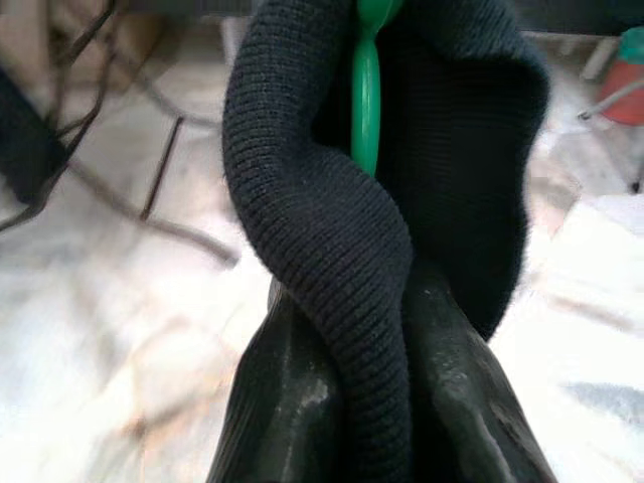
What distance is pixel (482, 225) from the camera at? (Unit: mm)

86 millimetres

What is the depth value of pixel (347, 187)? (Unit: mm)

64 millimetres

Pixel (177, 296) is how far from the camera? (Unit: mm)

863 millimetres

Does the gap between the lens and pixel (429, 344) exceed 40 millimetres? Reply YES or NO.

YES

distance from pixel (482, 225) to pixel (409, 366)? (Unit: mm)

41 millimetres

Are the camera and pixel (409, 366) separated by more than 100 millimetres? Reply YES or NO.

NO

